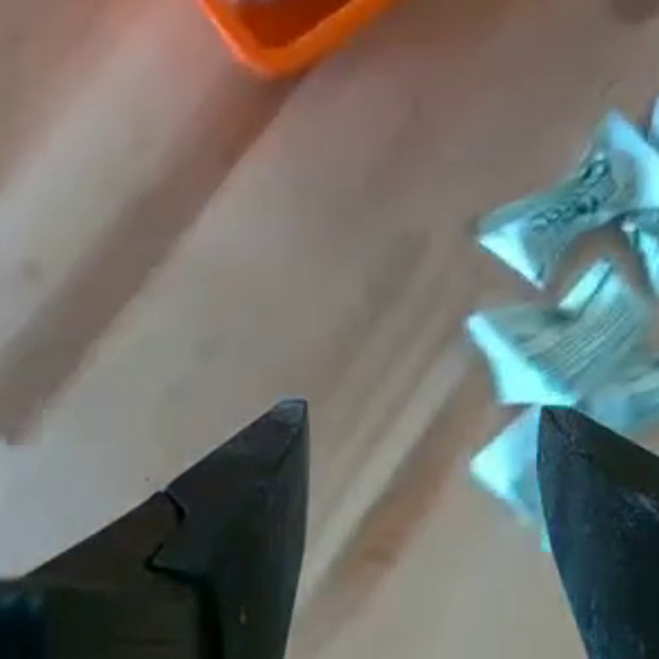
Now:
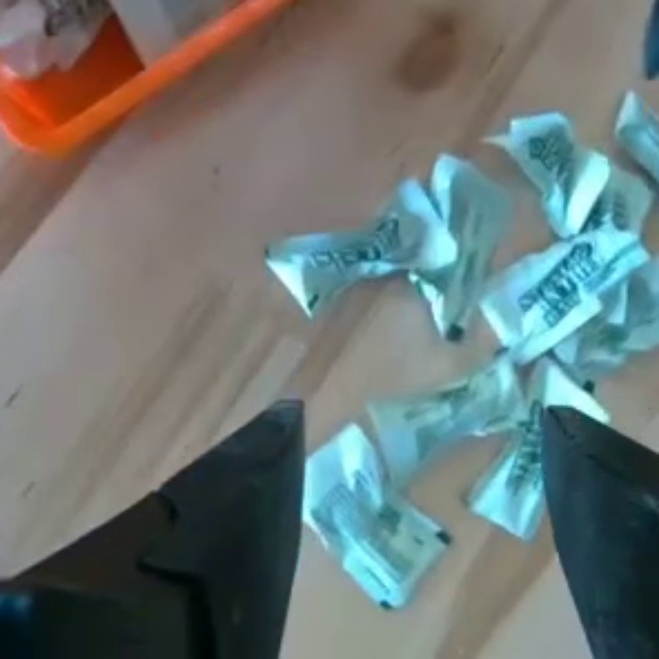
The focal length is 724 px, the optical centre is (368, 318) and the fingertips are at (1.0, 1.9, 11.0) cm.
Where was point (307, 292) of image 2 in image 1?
[529, 262]
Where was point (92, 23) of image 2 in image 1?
out of view
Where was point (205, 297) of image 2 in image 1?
[407, 247]
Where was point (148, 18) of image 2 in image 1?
out of view
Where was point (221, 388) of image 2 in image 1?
[420, 346]
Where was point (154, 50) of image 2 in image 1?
out of view
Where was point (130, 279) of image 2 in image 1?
[328, 225]
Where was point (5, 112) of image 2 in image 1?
[233, 31]
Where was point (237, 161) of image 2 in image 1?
[441, 95]
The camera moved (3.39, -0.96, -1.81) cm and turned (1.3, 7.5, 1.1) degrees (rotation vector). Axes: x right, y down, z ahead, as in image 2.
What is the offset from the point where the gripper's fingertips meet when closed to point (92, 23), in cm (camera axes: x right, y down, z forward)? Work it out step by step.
Same point in image 1: out of view, so can't triangulate
Depth ~ 20.5 cm
Right of the camera = (x - centre x) * depth / focal length = (92 - 368) * 20.5 / 724 = -7.8 cm
Down from the camera = (y - centre y) * depth / focal length = (23 - 318) * 20.5 / 724 = -8.4 cm
From the fingertips = (right, down, depth) - fingertips = (-7.8, -8.4, 20.5) - (1.0, 1.9, 11.0) = (-8.8, -10.3, 9.5) cm
Between the fingers? no
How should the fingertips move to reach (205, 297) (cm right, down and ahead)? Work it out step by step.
Same point in image 1: (407, 247)
Lens distortion: small
Without the rotation = (407, 247) rotated by (-1.3, -7.5, -1.1) degrees = (311, 264)
Disparity in x = 311 - 205 = 106 px
Pixels from centre = 311 - 368 = -57 px
Depth = (focal length * move right - pixels from centre * move ahead) / disparity = (724 * 3.39 - (-57) * (-1.81)) / 106 = (2454.36 - 103.17) / 106 = 2351.19 / 106 = 22.2 cm
Right of the camera = (x - centre x) * depth / focal length = (205 - 368) * 22.2 / 724 = -5.0 cm
Down from the camera = (y - centre y) * depth / focal length = (297 - 318) * 22.2 / 724 = -0.6 cm
From the fingertips = (right, down, depth) - fingertips = (-5.0, -0.6, 22.2) - (1.0, 1.9, 11.0) = (-6.0, -2.5, 11.2) cm
Between the fingers? no
